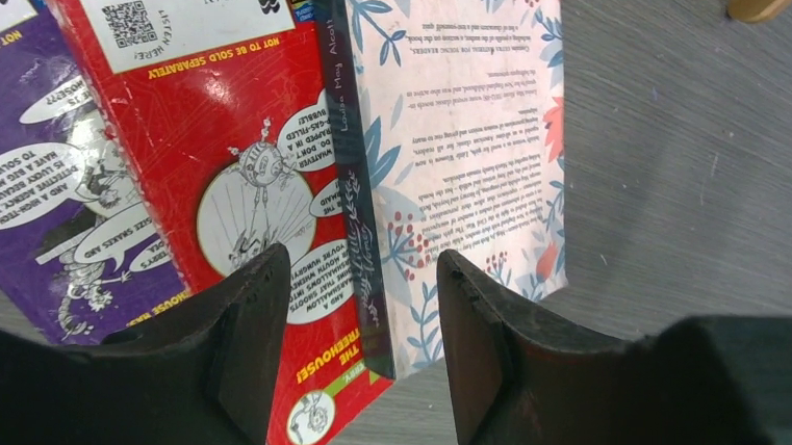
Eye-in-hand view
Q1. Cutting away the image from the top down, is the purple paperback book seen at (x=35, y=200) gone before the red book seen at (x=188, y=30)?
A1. no

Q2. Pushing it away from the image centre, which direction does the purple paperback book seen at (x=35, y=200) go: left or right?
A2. left

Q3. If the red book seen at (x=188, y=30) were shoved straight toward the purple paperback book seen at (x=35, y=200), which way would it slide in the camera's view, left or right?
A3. left

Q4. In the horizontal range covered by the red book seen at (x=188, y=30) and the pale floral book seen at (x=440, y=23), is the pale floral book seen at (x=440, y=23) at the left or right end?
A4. right

